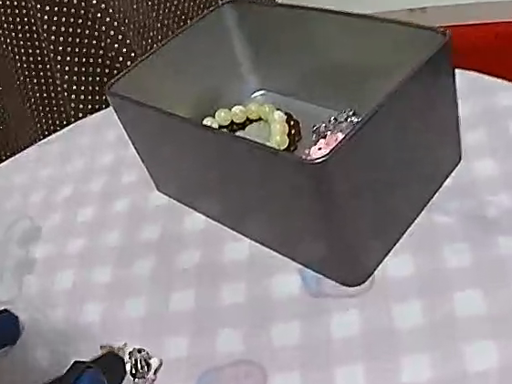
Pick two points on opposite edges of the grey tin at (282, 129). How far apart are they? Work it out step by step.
Physical span ≈ 11.5 cm
Edges: (231, 229), (342, 13)
Span in pixels = √((342 − 231)² + (229 − 13)²) = 243 px
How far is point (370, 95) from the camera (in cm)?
28.5
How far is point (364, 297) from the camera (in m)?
0.22
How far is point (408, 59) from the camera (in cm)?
24.9
